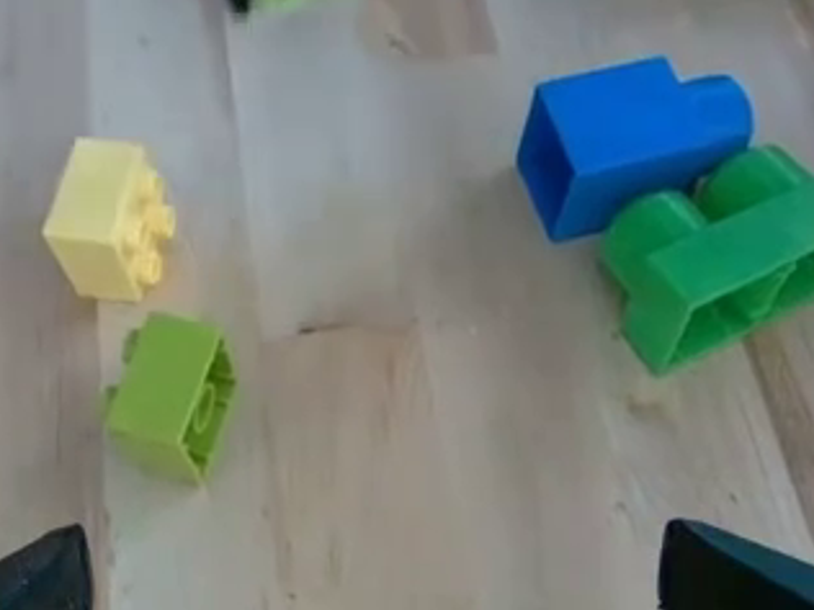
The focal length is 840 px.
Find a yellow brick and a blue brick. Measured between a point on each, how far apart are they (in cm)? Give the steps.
Yellow brick: at (106, 230), depth ≈ 21.6 cm
Blue brick: at (627, 129), depth ≈ 22.1 cm
Offset in the image plane ≈ 13.9 cm
Depth offset = 22.1 - 21.6 = 0.5 cm
Total distance = √(offset in the image plane² + depth offset²) = √(13.9² + 0.5²) = 13.9 cm
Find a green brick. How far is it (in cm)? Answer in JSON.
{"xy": [719, 258], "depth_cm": 20.4}
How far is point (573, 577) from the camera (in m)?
0.209
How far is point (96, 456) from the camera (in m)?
0.227
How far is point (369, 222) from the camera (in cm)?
25.0
